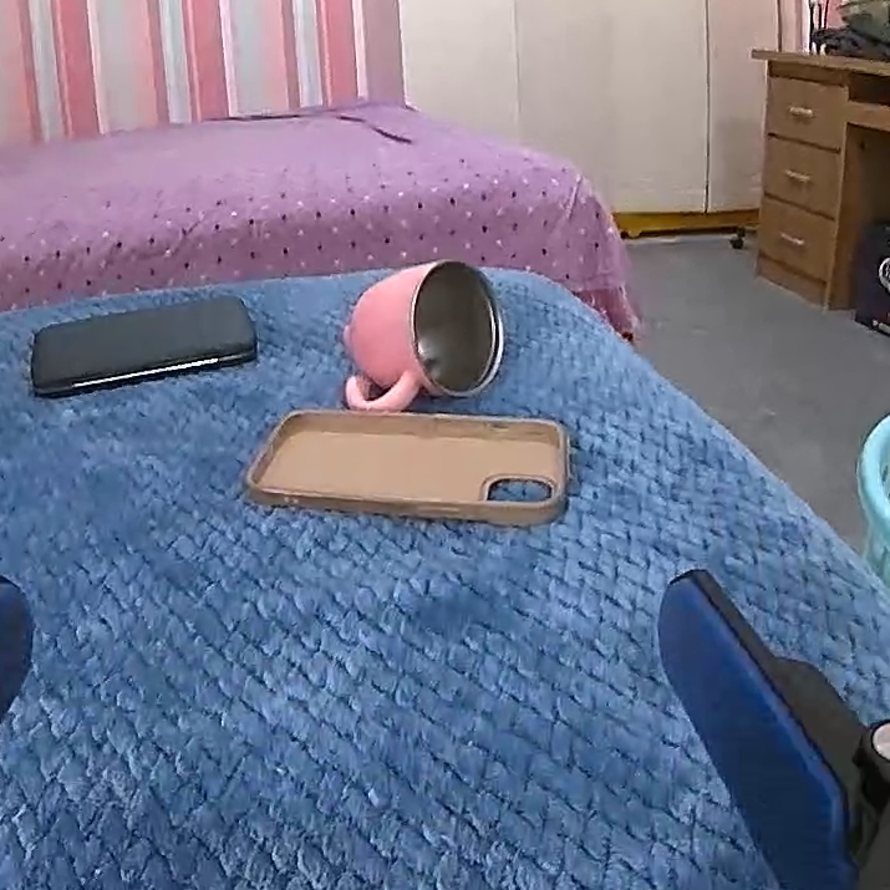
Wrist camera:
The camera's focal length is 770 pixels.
1. Which direction should the pink cup at 448,342 be nudged, right or left, to bring it sideways toward the black phone at 95,354 in the picture?
left
2. If the pink cup at 448,342 should be pushed toward the black phone at 95,354, do the fingers go on its left or right side in the camera image?
right
